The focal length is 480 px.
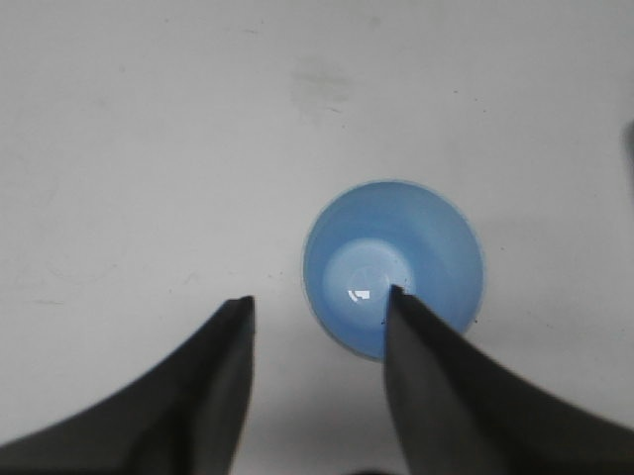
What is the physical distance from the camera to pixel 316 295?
0.857ft

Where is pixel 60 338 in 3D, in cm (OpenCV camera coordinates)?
(-13.9, 6.7, 26.6)

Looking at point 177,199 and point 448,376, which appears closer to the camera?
point 448,376

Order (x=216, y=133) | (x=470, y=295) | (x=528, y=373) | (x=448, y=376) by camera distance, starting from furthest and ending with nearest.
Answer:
1. (x=216, y=133)
2. (x=528, y=373)
3. (x=470, y=295)
4. (x=448, y=376)

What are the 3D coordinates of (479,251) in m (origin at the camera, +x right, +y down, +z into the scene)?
(0.067, 0.015, 0.202)

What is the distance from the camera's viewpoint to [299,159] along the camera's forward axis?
29.5 cm

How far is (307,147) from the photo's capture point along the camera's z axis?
0.975 feet

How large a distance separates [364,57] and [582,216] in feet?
0.54

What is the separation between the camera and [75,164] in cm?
29.0

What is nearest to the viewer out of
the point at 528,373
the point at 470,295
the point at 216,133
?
the point at 470,295

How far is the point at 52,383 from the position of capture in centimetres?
26.0

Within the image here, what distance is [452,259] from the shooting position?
0.22m

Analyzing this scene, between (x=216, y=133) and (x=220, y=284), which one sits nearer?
(x=220, y=284)

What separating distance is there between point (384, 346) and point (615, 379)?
8.49 inches

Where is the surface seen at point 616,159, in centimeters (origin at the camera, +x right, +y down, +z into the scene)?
(18.3, -3.4, 30.0)

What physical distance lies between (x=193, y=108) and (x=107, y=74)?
58mm

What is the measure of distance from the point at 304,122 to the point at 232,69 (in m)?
0.06

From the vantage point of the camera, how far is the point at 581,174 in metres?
0.30

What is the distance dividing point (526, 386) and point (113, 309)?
24.3cm

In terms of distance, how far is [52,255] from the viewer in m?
0.28

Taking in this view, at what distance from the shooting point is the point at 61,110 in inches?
11.72

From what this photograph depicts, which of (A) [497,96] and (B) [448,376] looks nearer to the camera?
(B) [448,376]

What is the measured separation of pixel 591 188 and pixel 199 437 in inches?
11.36
